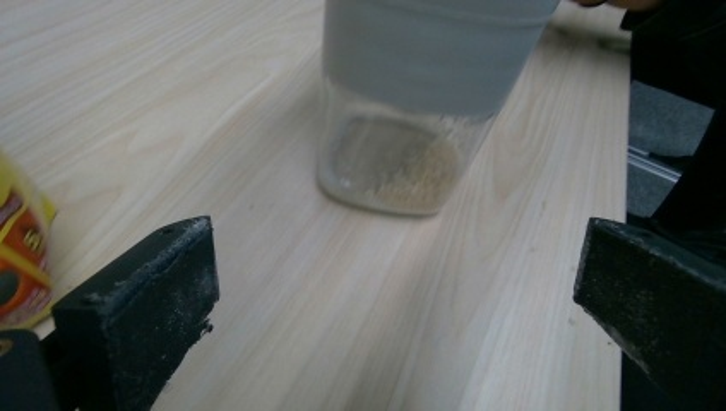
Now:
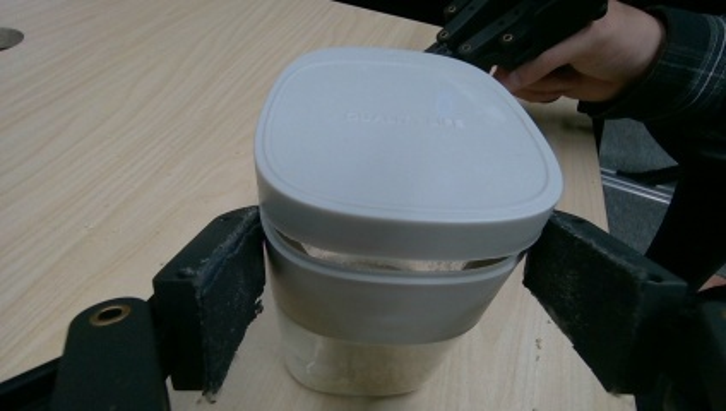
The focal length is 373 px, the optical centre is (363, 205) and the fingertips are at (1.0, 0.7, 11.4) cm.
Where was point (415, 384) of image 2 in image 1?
[433, 205]
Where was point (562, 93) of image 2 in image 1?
[604, 4]
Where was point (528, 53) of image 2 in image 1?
out of view
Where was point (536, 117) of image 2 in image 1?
[574, 32]
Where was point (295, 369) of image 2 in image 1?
[325, 177]
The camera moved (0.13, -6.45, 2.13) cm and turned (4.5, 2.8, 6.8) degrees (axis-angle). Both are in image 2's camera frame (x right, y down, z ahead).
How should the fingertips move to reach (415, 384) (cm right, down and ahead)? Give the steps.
Match in image 1: (433, 205)
Lens distortion: small
Corrected for the turn = (433, 205) rotated by (-4.5, -2.8, -6.8) degrees = (416, 227)
Disparity in y = 227 - 384 = -157 px
Pixels from centre = 227 - 205 = 22 px
Depth = (focal length * move down - pixels from centre * move ahead) / disparity = (373 * (-6.45) - 22 * 2.13) / (-157) = (-2405.85 - 46.86) / (-157) = -2452.71 / (-157) = 15.6 cm
Right of the camera = (x - centre x) * depth / focal length = (415 - 363) * 15.6 / 373 = 2.2 cm
Down from the camera = (y - centre y) * depth / focal length = (384 - 205) * 15.6 / 373 = 7.5 cm
From the fingertips = (right, down, depth) - fingertips = (2.2, 7.5, 15.6) - (1.0, 0.7, 11.4) = (1.2, 6.8, 4.2) cm
Would the fingertips close on that exact spot? no
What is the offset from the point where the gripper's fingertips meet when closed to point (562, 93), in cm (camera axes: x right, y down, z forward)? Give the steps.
Match in image 1: (604, 4)
Lens distortion: small
Corrected for the turn = (604, 4) rotated by (-4.5, -2.8, -6.8) degrees = (548, 21)
Disparity in y = 21 - 93 = -72 px
Pixels from centre = 21 - 205 = -184 px
Depth = (focal length * move down - pixels from centre * move ahead) / disparity = (373 * (-6.45) - (-184) * 2.13) / (-72) = (-2405.85 - (-391.92)) / (-72) = -2013.93 / (-72) = 28.0 cm
Right of the camera ≈ 15.0 cm
Down from the camera ≈ -8.6 cm
From the fingertips = (right, down, depth) - fingertips = (15.0, -8.6, 28.0) - (1.0, 0.7, 11.4) = (14.0, -9.3, 16.6) cm
Would the fingertips close on that exact spot? no
